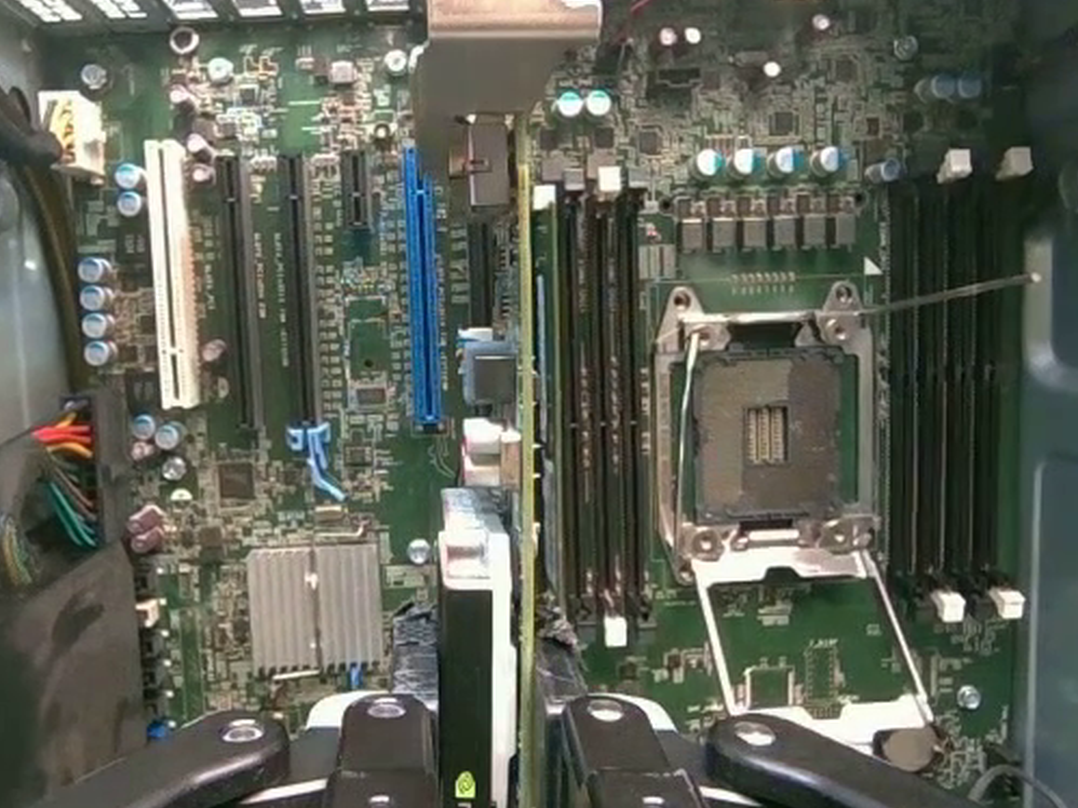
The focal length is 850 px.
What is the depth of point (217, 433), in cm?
29.1
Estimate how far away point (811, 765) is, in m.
0.097
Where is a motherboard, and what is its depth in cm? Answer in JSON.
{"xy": [759, 169], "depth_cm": 28.5}
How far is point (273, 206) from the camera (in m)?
0.285
